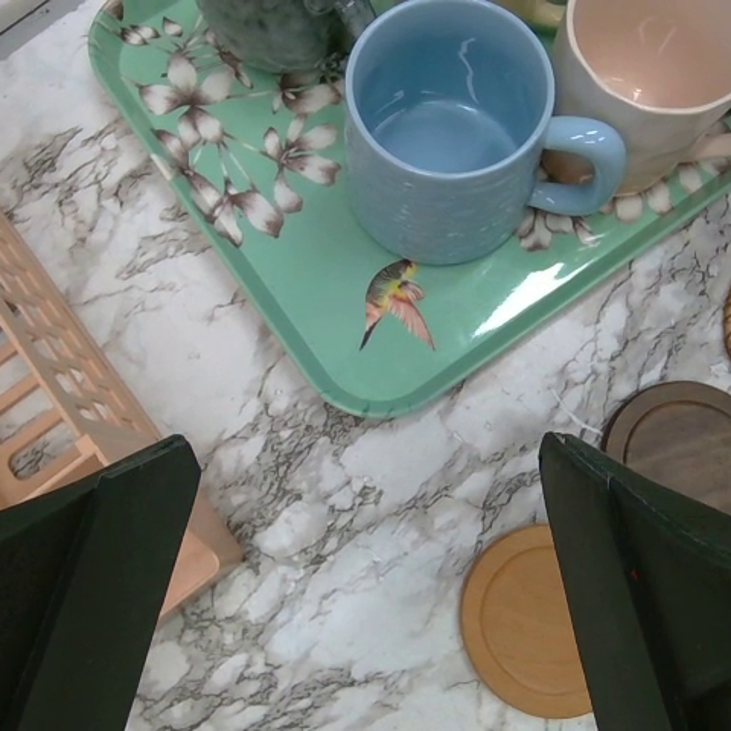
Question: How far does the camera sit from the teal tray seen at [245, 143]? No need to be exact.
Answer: Looks like 35 cm.

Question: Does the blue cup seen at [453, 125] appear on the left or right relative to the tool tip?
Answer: It's right for the blue cup seen at [453, 125].

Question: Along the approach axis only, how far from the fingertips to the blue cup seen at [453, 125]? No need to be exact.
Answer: 24 cm along the approach axis.

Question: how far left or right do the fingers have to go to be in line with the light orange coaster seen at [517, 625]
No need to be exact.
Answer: It's 7 cm right.

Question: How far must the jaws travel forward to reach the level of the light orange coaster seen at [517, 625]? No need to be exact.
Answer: Roughly 1 cm ahead of the tips.

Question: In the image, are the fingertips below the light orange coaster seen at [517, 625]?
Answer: No.

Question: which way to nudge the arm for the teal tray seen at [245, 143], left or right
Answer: From what I can see, left.

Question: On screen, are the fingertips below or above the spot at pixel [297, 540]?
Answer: The fingertips appear above the spot at pixel [297, 540] in the photo.

